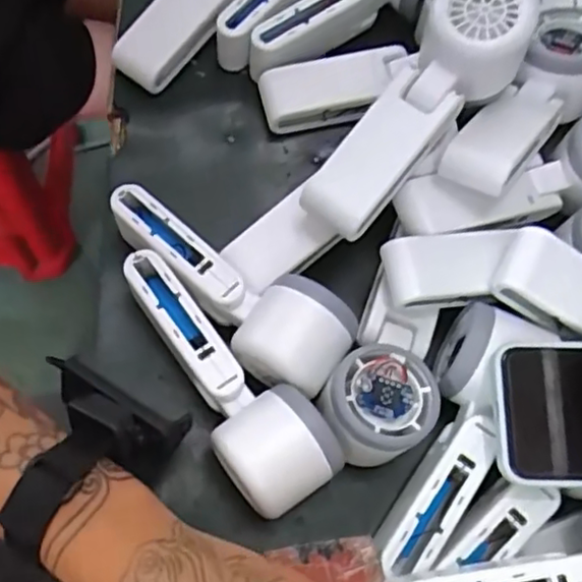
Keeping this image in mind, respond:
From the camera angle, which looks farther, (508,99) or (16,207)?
(16,207)

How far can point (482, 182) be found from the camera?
415 millimetres

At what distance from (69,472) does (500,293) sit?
0.252 meters

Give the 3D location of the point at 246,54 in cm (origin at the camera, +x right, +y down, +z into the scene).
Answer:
(-3.2, -16.0, 46.3)

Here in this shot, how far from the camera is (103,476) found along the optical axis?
11.83 inches

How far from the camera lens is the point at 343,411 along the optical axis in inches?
13.84

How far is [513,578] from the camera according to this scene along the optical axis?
1.007 feet

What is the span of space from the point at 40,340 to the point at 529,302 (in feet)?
3.460

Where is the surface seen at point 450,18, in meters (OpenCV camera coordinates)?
(0.086, -0.151, 0.394)

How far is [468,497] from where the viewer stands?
0.358m

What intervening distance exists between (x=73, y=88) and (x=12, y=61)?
63 millimetres

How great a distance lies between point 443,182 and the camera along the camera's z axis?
41.4 cm

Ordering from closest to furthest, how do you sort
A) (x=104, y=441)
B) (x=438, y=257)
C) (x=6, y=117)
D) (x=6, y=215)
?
(x=104, y=441) → (x=438, y=257) → (x=6, y=117) → (x=6, y=215)

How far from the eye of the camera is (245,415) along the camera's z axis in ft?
1.170

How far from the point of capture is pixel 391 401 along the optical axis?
1.187ft

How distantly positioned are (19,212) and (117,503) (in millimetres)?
790

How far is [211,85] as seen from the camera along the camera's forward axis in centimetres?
47.6

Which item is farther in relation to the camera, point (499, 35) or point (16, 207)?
point (16, 207)

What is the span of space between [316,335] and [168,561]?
0.482ft

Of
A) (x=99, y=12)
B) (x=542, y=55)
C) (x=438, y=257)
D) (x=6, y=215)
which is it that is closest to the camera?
(x=438, y=257)

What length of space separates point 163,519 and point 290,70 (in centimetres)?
30.4

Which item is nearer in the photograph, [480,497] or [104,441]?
[104,441]

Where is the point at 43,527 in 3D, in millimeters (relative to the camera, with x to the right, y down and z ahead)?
(-112, 107, 280)
